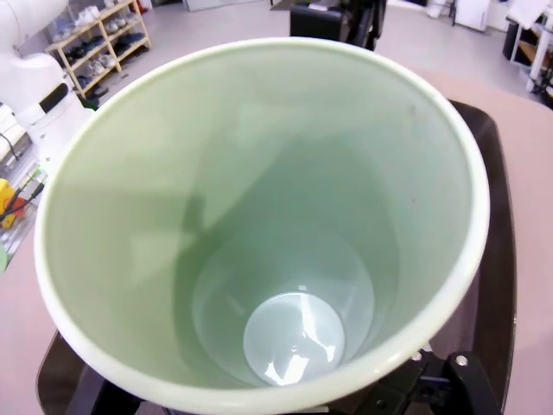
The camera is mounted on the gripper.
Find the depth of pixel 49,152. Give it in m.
0.415 m.
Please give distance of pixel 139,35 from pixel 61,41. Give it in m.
0.909 m.
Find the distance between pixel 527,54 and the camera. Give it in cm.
169.0 cm.
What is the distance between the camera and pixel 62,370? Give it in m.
0.166 m.
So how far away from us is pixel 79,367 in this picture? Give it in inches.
6.9 in.
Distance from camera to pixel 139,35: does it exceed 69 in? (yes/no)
Yes.
